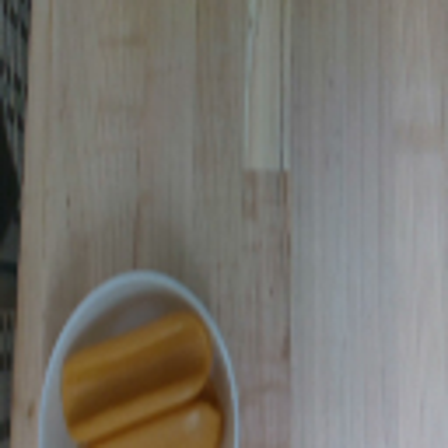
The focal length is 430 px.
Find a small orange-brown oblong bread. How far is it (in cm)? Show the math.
Location: (152, 358)
Edge pixels: (64, 406), (209, 345)
Size in the image = √((209 - 64)² + (406 - 345)²) = 157 px
True size ≈ 9.1 cm
Depth = focal length × true size / size in the image = 430 × 9.1 / 157 = 24.9 cm
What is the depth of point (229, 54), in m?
0.300
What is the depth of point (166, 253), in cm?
29.2
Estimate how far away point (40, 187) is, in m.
0.301
